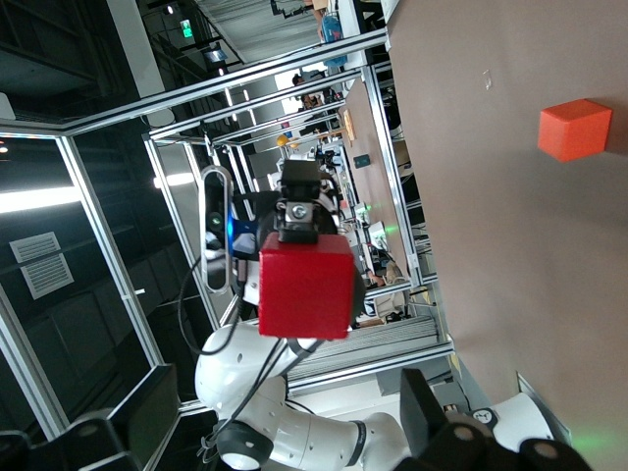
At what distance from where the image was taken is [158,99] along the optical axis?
1.291 metres

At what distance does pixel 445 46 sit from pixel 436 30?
60 mm

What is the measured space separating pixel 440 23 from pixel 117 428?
0.892 metres

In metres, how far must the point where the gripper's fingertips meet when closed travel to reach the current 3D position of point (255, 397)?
0.515

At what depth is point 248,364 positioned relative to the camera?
56.5 cm

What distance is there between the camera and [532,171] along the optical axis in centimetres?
58.7

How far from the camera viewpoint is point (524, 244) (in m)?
0.679

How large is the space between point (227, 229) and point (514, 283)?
0.648 meters

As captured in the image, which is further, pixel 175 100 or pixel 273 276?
pixel 175 100

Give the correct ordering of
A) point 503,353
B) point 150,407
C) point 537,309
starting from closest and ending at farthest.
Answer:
point 150,407 < point 537,309 < point 503,353

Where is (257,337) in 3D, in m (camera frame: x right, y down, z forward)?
(-0.090, 0.153, 0.580)

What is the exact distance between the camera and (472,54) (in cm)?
68.0

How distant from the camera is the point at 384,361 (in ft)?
5.476

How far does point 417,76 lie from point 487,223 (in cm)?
46.9

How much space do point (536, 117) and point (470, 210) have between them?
1.266 feet

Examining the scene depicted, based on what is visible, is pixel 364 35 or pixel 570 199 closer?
pixel 570 199

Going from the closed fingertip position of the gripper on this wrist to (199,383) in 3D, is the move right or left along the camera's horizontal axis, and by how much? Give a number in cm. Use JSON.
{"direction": "left", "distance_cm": 17.6}

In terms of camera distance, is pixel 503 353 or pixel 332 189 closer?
pixel 332 189

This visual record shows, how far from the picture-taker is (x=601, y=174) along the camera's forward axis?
0.441m

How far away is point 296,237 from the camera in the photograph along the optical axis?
0.276m

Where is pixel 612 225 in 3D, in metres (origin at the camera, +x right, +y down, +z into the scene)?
(0.351, -0.014, 0.445)

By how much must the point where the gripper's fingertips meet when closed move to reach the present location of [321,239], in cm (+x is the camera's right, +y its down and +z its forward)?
(1.4, -5.8, 12.6)

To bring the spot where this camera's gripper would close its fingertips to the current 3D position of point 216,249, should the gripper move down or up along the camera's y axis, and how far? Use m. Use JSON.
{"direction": "up", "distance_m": 0.048}

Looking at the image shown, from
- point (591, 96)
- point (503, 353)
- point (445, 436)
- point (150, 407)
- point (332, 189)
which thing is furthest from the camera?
point (503, 353)

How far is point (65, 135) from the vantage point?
129.6 cm

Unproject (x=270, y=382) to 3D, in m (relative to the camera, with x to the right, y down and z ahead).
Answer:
(-0.080, 0.251, 0.655)

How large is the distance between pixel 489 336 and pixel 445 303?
16.52 inches
